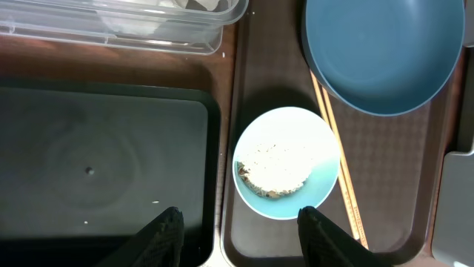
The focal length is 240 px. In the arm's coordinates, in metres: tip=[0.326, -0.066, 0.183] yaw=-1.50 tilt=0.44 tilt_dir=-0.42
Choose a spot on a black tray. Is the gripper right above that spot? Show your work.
Black tray: at (134, 133)
Spot straight below the gripper: (202, 151)
Error right in the picture: about -0.074 m
Error up in the picture: about 0.022 m
Picture right, in the arm's axes = (cos(yaw), sin(yaw)) = (cos(-1.50), sin(-1.50)) = (0.071, -0.997)
Picture up, in the arm's axes = (-sin(yaw), cos(yaw)) = (0.997, 0.071)
Move = error right * picture right + error up * picture up = -0.074 * (0.071, -0.997) + 0.022 * (0.997, 0.071) = (0.017, 0.075) m
Goal = tip + move = (0.326, -0.066) + (0.017, 0.075) = (0.343, 0.009) m
Length of the move = sqrt(0.017^2 + 0.075^2) = 0.077 m
Lined up (within 0.02 m)? 0.077 >= 0.02, so no
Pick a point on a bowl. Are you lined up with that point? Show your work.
Bowl: at (290, 125)
Spot straight below the gripper: (202, 151)
Error right in the picture: about 0.099 m
Error up in the picture: about 0.031 m
Picture right, in the arm's axes = (cos(yaw), sin(yaw)) = (cos(-1.50), sin(-1.50)) = (0.071, -0.997)
Picture up, in the arm's axes = (-sin(yaw), cos(yaw)) = (0.997, 0.071)
Move = error right * picture right + error up * picture up = 0.099 * (0.071, -0.997) + 0.031 * (0.997, 0.071) = (0.038, -0.097) m
Goal = tip + move = (0.326, -0.066) + (0.038, -0.097) = (0.364, -0.163) m
Length of the move = sqrt(0.038^2 + (-0.097)^2) = 0.104 m
Lined up (within 0.02 m)? 0.104 >= 0.02, so no
